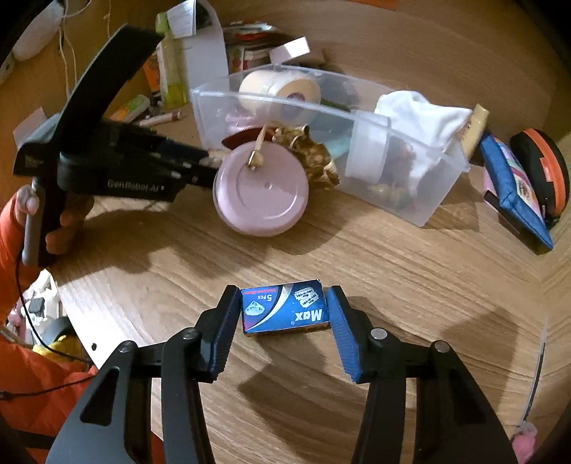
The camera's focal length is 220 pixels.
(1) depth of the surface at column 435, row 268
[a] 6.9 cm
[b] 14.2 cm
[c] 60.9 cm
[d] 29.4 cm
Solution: b
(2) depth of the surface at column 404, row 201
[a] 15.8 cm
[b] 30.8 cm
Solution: a
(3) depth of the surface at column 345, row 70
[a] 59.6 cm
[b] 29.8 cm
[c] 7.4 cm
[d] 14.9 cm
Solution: b
